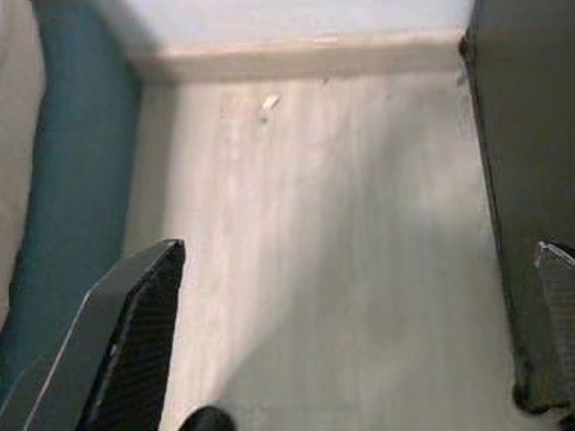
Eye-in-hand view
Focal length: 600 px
### Does the point at (478, 263) sit beyond the 30 cm mark from the camera?
yes

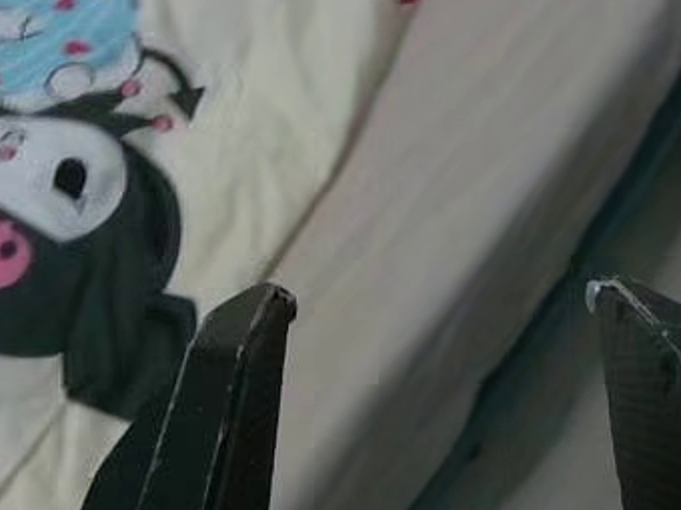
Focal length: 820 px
### Does the point at (403, 131) sit beyond the 100 cm mark from the camera?
no

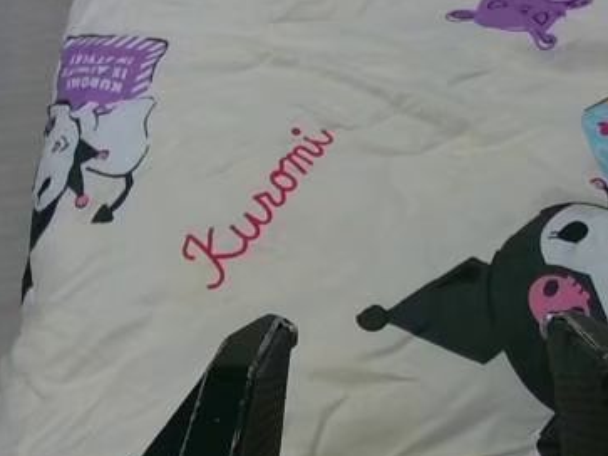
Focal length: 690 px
### Does the point at (248, 67) sit beyond the 100 cm mark from the camera?
no

